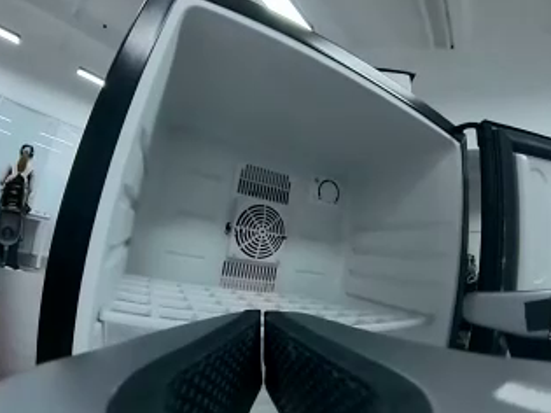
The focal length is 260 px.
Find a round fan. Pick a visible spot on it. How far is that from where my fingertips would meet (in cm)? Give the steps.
Where the fingertips would meet: at (282, 307), depth: about 11.0 cm
Round fan: at (259, 228), depth: about 39.5 cm
Ahead = object depth - fingertip depth = 39.5 - 11.0 = 28.5 cm
Right of the fingertips: about -1.5 cm
Down from the fingertips: about 1.1 cm
Straight-line distance = sqrt(ahead^2 + right^2 + down^2) = sqrt(28.5^2 + (-1.5)^2 + 1.1^2) = 28.6 cm
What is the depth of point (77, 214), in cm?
12.8
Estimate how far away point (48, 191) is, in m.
3.08
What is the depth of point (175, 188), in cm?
34.9
